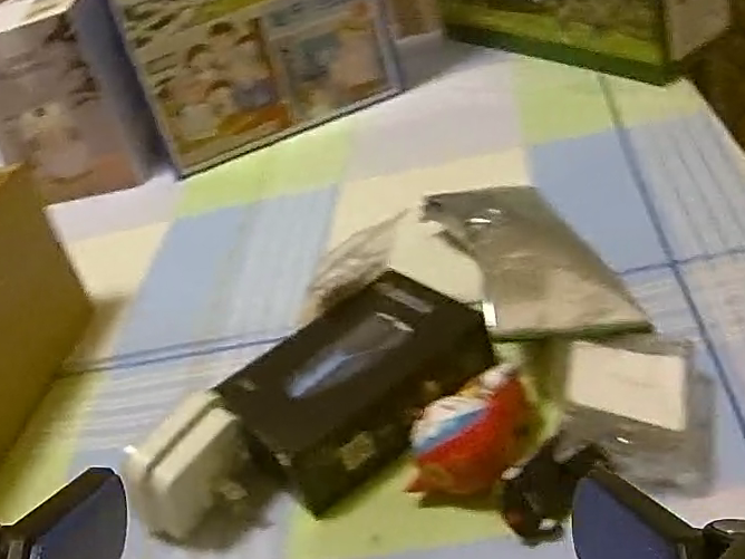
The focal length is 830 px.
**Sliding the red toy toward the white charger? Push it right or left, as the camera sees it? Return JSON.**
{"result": "left"}

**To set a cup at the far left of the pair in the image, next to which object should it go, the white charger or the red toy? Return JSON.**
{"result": "the white charger"}

